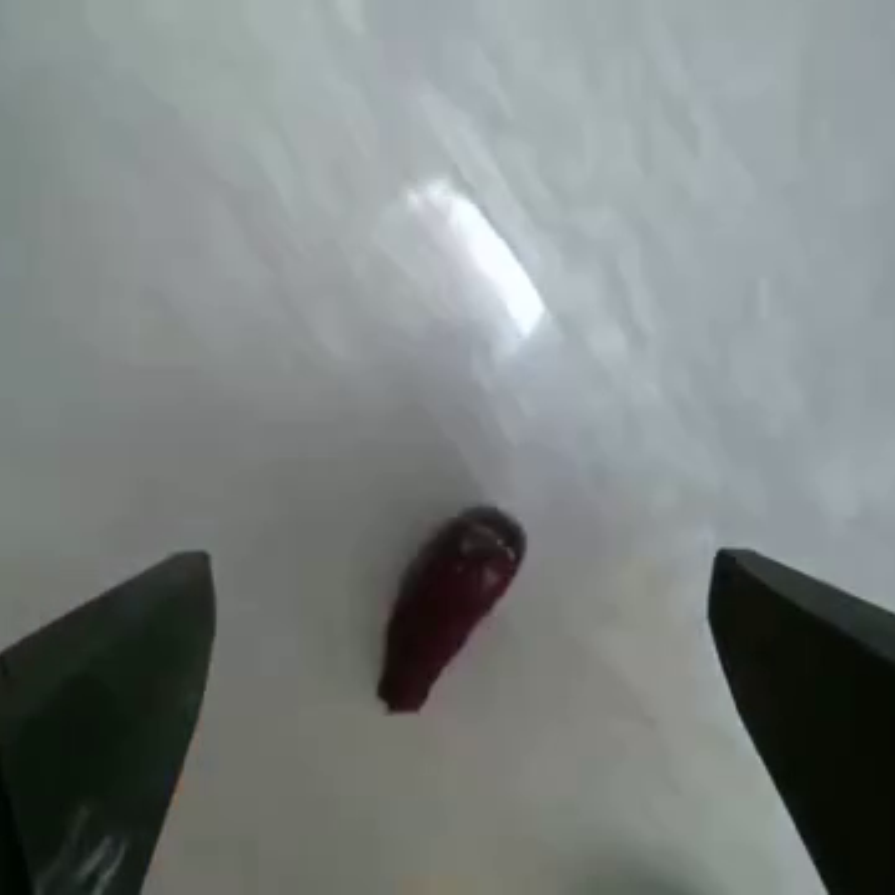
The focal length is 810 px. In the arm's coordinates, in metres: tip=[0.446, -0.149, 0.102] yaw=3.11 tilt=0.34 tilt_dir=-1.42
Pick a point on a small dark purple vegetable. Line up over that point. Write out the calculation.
Small dark purple vegetable: at (451, 605)
Spot straight below the gripper: (453, 516)
Offset right in the picture: about 0.000 m
Offset up in the picture: about -0.020 m
Picture right, in the arm's axes = (cos(yaw), sin(yaw)) = (cos(3.11), sin(3.11)) = (-1.000, 0.032)
Picture up, in the arm's axes = (-sin(yaw), cos(yaw)) = (-0.032, -1.000)
Move = offset right * picture right + offset up * picture up = 0.000 * (-1.000, 0.032) + (-0.020) * (-0.032, -1.000) = (0.001, 0.020) m
New position = tip + move = (0.446, -0.149) + (0.001, 0.020) = (0.447, -0.129) m
Length of the move = sqrt(0.001^2 + 0.020^2) = 0.02002 m
Lined up already (within 0.02 m)? 0.02002 >= 0.02, so no
